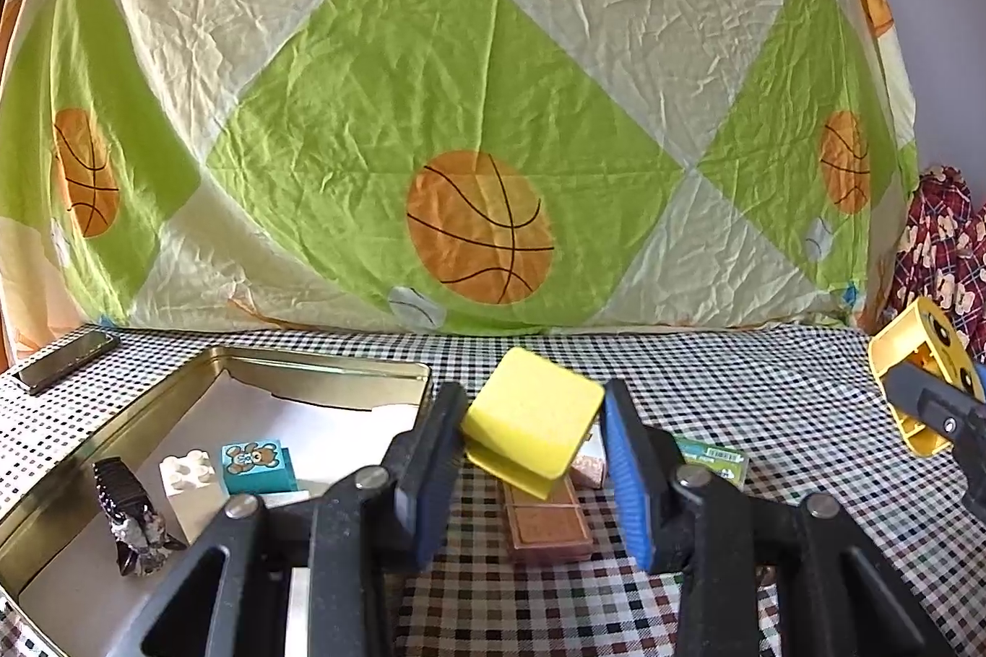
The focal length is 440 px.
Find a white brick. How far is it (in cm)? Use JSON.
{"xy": [191, 471], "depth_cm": 16.1}
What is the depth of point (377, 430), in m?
0.294
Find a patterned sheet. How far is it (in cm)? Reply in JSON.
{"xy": [473, 113], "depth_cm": 41.1}
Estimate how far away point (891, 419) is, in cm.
31.6
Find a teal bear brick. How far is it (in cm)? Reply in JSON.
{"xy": [256, 467], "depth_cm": 18.9}
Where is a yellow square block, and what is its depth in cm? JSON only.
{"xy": [534, 424], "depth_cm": 10.4}
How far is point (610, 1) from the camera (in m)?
0.413
